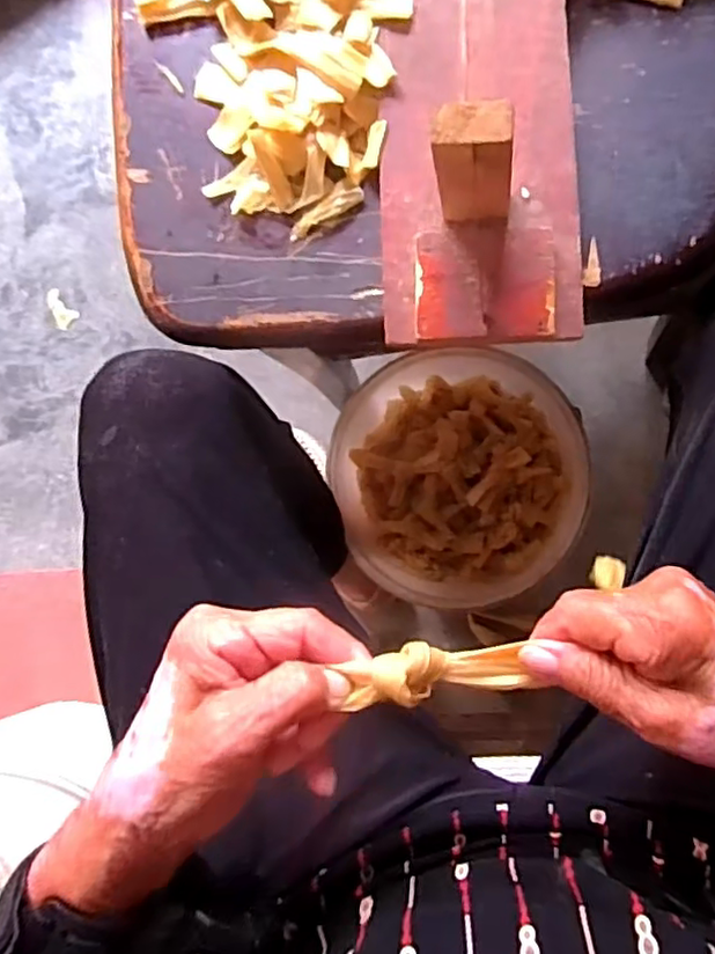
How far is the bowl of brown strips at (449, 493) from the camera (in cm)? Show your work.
Edges: (465, 347), (465, 611)
Actual span ≈ 25.9 cm
Span in pixels = 611 - 347 = 264 px
Focal length ≈ 710 px
Depth = focal length * actual span / span in pixels = 710 * 25.9 / 264 = 69.7 cm
